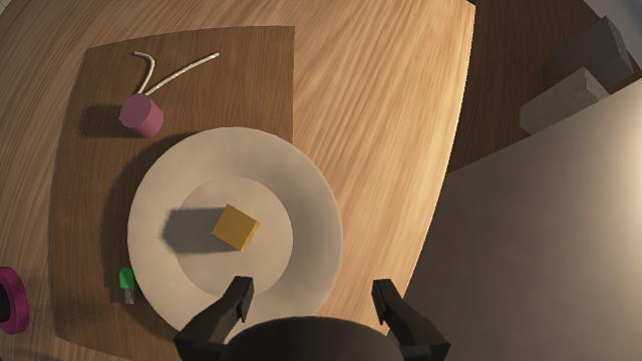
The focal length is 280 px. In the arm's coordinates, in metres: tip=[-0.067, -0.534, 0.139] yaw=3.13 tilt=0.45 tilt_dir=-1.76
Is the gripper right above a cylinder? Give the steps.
Cylinder: at (141, 115)
Where the gripper would land: (305, 271)
Gap right in the picture ≈ -0.160 m
Gap up in the picture ≈ 0.129 m
Picture right, in the arm's axes = (cos(yaw), sin(yaw)) = (cos(3.13), sin(3.13)) = (-1.000, 0.012)
Picture up, in the arm's axes = (-sin(yaw), cos(yaw)) = (-0.012, -1.000)
Move = gap right * picture right + gap up * picture up = -0.160 * (-1.000, 0.012) + 0.129 * (-0.012, -1.000) = (0.158, -0.131) m
Goal = tip + move = (-0.067, -0.534) + (0.158, -0.131) = (0.091, -0.665) m
Length of the move = sqrt(0.158^2 + (-0.131)^2) = 0.205 m
Lined up (within 0.02 m)? 0.205 >= 0.02, so no
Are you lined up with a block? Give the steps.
Block: at (235, 228)
Where the gripper would land: (305, 271)
Gap right in the picture ≈ -0.056 m
Gap up in the picture ≈ 0.033 m
Picture right, in the arm's axes = (cos(yaw), sin(yaw)) = (cos(3.13), sin(3.13)) = (-1.000, 0.012)
Picture up, in the arm's axes = (-sin(yaw), cos(yaw)) = (-0.012, -1.000)
Move = gap right * picture right + gap up * picture up = -0.056 * (-1.000, 0.012) + 0.033 * (-0.012, -1.000) = (0.056, -0.034) m
Goal = tip + move = (-0.067, -0.534) + (0.056, -0.034) = (-0.011, -0.568) m
Length of the move = sqrt(0.056^2 + (-0.034)^2) = 0.066 m
Lined up (within 0.02 m)? 0.066 >= 0.02, so no
